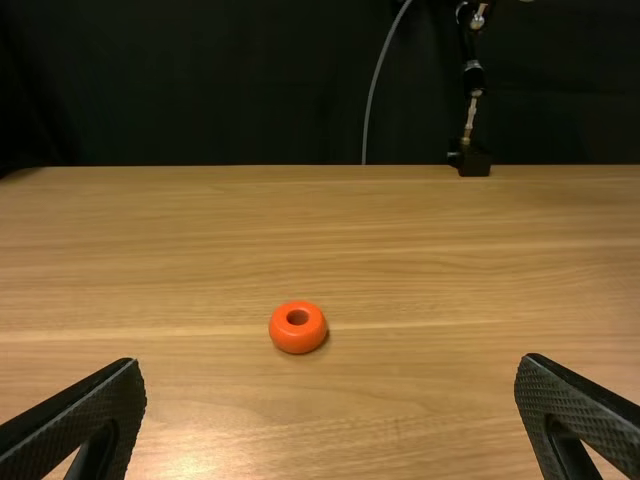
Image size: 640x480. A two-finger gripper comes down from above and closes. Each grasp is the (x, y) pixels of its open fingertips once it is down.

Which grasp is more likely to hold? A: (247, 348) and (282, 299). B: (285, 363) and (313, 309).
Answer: B

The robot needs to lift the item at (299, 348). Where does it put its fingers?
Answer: [[255, 335], [338, 332]]

